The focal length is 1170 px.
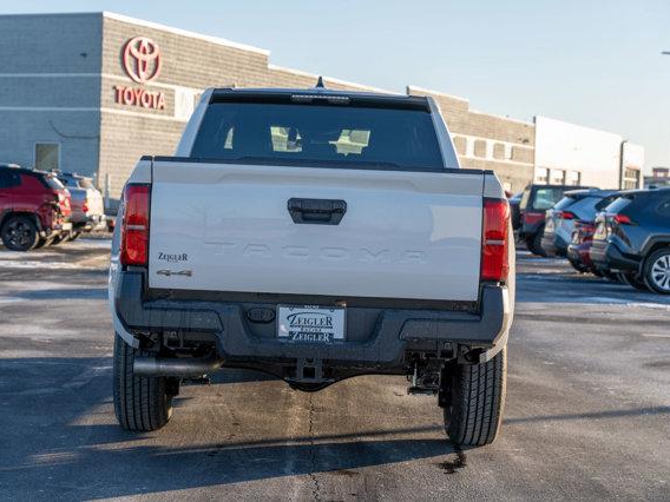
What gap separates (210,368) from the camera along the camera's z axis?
617cm

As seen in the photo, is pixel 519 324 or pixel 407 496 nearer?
pixel 407 496

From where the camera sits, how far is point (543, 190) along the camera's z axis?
2912cm

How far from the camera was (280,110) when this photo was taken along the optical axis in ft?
25.2

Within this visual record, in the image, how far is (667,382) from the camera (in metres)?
9.62

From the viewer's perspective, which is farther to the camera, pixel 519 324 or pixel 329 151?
pixel 519 324

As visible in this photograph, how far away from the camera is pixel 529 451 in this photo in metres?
6.72

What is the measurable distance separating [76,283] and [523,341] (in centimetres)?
786

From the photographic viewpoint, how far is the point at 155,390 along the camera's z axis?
261 inches

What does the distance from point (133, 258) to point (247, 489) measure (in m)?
1.29

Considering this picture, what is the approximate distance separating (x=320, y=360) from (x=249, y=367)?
1.92ft

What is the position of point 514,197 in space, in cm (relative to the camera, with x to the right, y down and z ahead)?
(559, -167, 3630)

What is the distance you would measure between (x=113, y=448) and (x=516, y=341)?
636 cm

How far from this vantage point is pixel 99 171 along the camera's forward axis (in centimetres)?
4968

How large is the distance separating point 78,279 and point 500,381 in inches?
494

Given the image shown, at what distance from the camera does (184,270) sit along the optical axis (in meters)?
5.90

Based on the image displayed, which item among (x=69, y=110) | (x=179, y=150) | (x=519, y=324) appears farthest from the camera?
(x=69, y=110)

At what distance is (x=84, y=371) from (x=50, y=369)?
0.96ft

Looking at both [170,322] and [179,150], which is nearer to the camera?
[170,322]

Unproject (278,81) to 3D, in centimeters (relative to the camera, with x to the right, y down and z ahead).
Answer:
(-287, -868, 5975)

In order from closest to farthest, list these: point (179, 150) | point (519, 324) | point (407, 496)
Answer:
1. point (407, 496)
2. point (179, 150)
3. point (519, 324)

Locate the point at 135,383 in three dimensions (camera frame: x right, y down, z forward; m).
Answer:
(-1.12, 0.75, 6.54)

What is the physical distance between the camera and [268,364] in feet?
20.6
